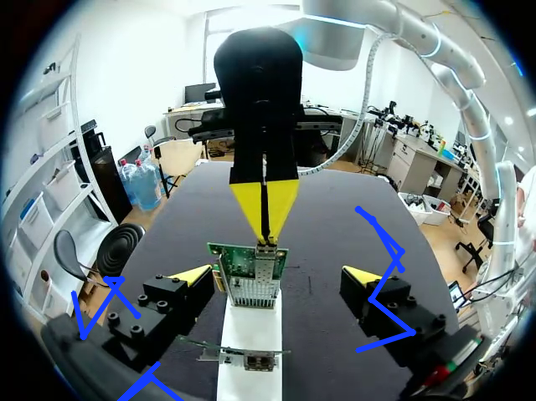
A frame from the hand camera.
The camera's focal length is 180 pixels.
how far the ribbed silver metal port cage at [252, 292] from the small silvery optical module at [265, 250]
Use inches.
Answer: around 2.9 inches
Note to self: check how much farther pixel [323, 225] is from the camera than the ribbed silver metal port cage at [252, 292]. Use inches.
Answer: around 7.8 inches
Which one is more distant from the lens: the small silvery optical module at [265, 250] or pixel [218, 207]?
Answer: pixel [218, 207]
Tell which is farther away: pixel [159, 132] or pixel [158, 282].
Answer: pixel [159, 132]
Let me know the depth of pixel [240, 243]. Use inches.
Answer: around 12.5 inches
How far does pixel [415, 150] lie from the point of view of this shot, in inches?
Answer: around 49.7 inches
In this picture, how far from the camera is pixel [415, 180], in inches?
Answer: around 57.0 inches
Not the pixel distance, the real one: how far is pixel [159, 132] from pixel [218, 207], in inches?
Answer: around 99.5 inches
